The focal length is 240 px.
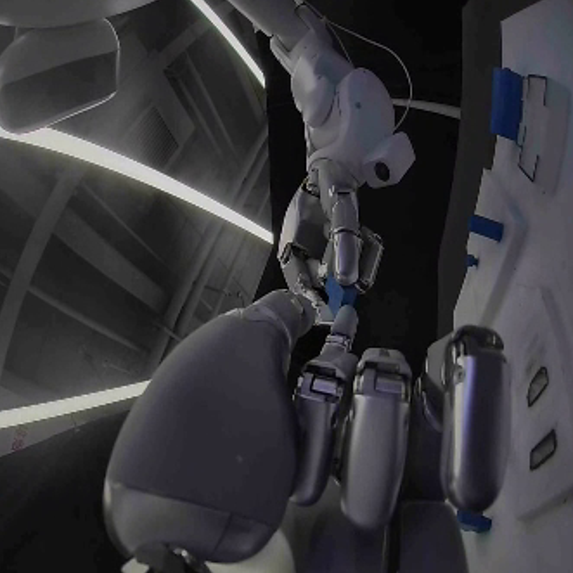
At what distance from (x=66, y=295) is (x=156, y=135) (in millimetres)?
1390

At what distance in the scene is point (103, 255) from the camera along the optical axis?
1.760 metres

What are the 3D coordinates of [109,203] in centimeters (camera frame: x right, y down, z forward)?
(-152.7, -64.2, 170.5)

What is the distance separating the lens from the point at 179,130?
200.4 cm

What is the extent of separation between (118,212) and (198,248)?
3.801ft

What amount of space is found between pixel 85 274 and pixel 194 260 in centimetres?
134.7

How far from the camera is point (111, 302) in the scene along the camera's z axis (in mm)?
1961

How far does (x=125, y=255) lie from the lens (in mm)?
1988

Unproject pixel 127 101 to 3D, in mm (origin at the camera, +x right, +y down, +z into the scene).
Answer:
(-1251, -1271, 1487)

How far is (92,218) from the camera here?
62.41 inches

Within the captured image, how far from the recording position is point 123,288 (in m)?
2.065

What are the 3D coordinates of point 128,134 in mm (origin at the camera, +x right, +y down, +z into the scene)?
(-1283, -1078, 1603)

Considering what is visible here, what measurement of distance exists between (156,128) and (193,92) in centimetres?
47.6

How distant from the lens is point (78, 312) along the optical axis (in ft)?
5.392

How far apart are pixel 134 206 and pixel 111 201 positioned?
246 mm

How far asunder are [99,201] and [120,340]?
1.217 meters

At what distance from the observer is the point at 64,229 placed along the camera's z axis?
1374mm

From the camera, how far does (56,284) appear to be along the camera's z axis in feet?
4.604
